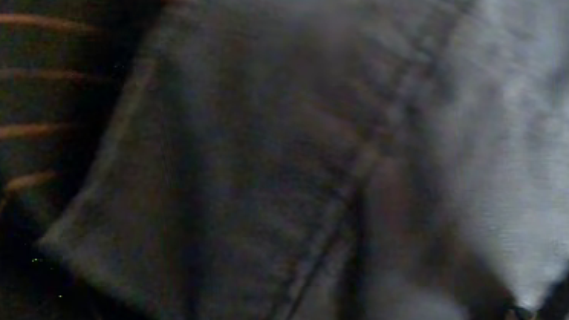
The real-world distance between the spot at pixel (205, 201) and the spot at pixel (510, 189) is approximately 58 millimetres.
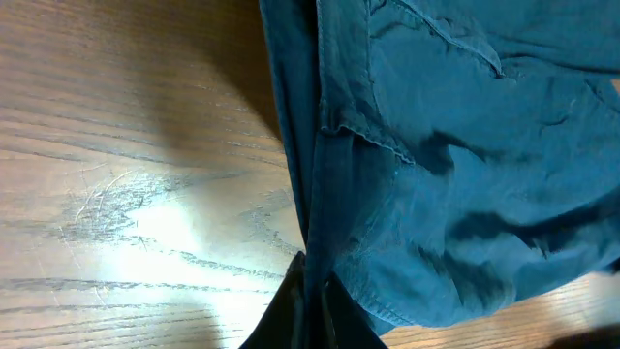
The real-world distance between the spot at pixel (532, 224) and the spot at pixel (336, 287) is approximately 322 millimetres.
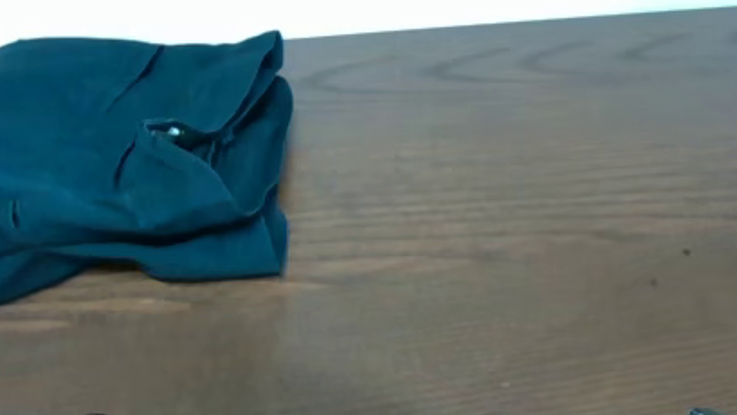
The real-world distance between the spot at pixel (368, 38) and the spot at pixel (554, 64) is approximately 185 millimetres.
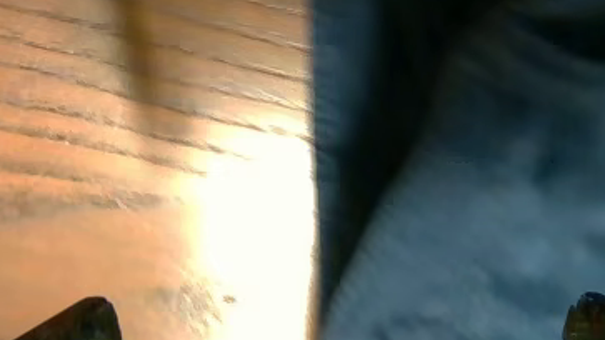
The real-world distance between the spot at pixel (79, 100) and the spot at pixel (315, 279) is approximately 75 millimetres.
